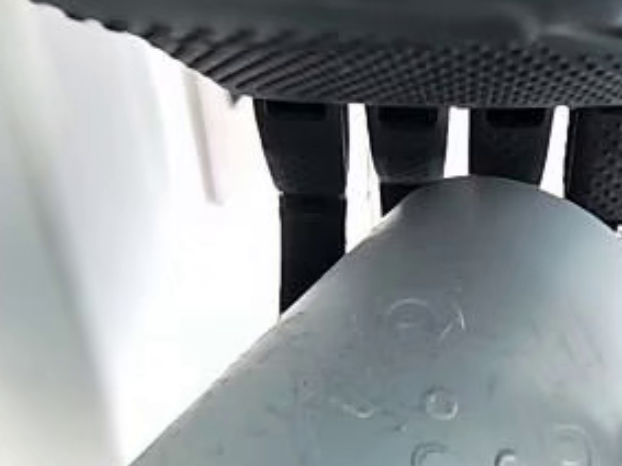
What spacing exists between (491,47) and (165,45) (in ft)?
0.114

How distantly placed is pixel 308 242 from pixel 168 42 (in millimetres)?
65

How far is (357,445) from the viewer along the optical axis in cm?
7.7

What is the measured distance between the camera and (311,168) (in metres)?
0.127

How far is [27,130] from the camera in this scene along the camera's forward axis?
0.185m

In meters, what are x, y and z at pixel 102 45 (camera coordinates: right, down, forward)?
(-0.053, -0.049, 0.196)

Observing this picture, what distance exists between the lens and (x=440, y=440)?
78 mm

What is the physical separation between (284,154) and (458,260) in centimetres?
4.1

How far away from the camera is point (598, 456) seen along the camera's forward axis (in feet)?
0.265

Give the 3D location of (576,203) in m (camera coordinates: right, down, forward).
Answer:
(0.051, -0.006, 0.121)

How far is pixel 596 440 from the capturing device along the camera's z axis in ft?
0.268

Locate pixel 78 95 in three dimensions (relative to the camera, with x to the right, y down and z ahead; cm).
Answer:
(-5.7, -3.5, 19.1)

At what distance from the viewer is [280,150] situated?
0.409ft

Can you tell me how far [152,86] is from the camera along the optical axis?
220 millimetres

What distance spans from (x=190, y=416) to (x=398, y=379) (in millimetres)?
28

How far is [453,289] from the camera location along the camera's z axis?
95 mm

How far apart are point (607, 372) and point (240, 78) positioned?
0.064 meters
